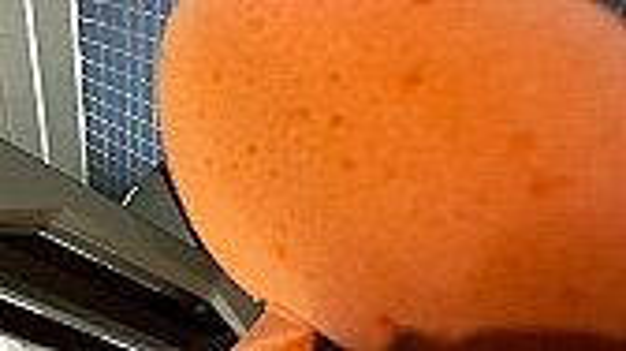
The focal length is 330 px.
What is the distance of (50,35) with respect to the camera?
825mm

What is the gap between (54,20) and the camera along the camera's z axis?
819mm

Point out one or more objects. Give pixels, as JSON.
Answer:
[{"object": "orange sponge", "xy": [400, 169]}]

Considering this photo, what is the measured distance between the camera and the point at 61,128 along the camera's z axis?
36.45 inches

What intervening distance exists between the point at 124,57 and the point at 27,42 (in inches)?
9.61

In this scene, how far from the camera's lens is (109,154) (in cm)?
94.0

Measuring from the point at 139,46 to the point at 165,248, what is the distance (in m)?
0.677

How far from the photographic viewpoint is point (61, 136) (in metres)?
0.934

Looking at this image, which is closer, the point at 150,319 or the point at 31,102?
the point at 150,319

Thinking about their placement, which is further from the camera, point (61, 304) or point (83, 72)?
point (83, 72)

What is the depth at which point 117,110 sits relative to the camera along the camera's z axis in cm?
86.7

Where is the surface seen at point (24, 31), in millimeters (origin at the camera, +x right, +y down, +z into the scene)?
(-681, -356, 785)

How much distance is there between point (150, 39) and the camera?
0.737 m

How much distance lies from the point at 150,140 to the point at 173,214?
18.92 inches

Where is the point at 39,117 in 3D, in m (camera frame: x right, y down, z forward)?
(-0.716, -0.164, 0.873)

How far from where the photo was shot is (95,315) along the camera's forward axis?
0.218 meters

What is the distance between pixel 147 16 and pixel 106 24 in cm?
15.5
